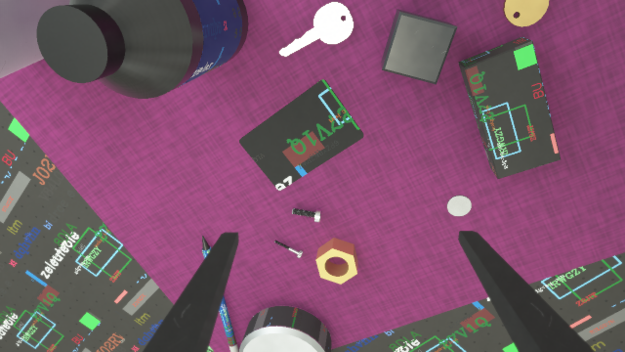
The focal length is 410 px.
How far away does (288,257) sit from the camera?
0.370 m

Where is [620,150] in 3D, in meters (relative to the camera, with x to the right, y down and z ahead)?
(0.219, -0.018, 0.292)

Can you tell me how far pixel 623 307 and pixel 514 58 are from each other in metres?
0.246

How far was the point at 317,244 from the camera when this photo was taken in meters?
0.360

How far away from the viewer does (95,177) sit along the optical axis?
1.189 feet

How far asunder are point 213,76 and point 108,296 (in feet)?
0.868

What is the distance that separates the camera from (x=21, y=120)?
34.8 cm

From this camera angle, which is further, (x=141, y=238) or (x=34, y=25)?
(x=141, y=238)

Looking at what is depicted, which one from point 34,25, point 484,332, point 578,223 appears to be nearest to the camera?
point 34,25

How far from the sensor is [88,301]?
429 millimetres

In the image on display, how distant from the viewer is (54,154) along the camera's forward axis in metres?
0.358

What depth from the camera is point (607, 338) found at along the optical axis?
36.1 centimetres

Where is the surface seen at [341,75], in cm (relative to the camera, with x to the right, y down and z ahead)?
(2.1, -7.2, 29.7)

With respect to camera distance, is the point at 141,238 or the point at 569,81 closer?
the point at 569,81

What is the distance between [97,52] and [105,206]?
0.246m

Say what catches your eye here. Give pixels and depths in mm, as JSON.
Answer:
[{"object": "nut", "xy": [336, 269], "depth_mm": 360}, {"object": "box", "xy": [511, 108], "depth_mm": 269}, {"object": "bolt", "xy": [308, 213], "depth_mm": 340}, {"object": "card", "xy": [302, 135], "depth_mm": 319}, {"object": "block", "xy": [417, 46], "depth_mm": 249}, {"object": "bottle", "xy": [141, 41], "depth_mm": 183}]

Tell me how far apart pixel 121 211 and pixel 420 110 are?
0.275 metres

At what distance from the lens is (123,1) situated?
0.179 m
